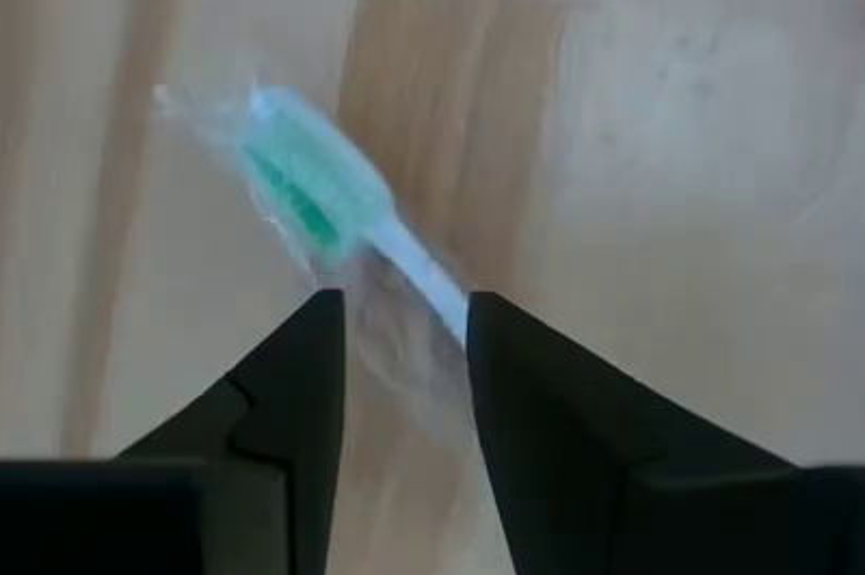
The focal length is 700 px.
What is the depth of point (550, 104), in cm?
12.6
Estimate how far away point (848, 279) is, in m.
0.125
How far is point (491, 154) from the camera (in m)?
0.128
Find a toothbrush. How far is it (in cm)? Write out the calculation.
Pixel: (318, 182)
Endpoints: (318, 254), (388, 190)
Apparent span = sqrt((388 - 318)**2 + (254 - 190)**2) = 95 px
Actual span ~ 1.8 cm
Distance from the camera = focal length * actual span / apparent span = 700 * 1.8 / 95 = 13.3 cm
